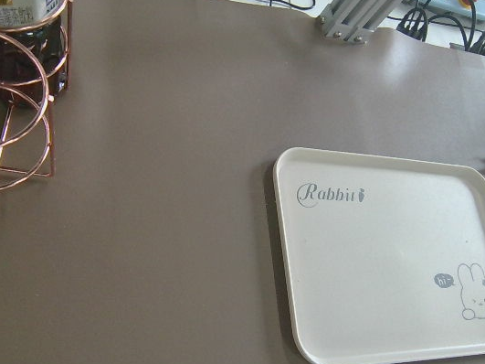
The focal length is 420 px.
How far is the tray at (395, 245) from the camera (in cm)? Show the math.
Real size ≈ 22.1 cm
Edges: (385, 158), (407, 360)
Apparent size = √((407 - 385)² + (360 - 158)²) = 203 px
Distance from the camera = focal length × real size / apparent size = 420 × 22.1 / 203 = 45.7 cm
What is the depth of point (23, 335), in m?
0.31
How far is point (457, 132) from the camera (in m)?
0.57
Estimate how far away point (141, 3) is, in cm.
45.6
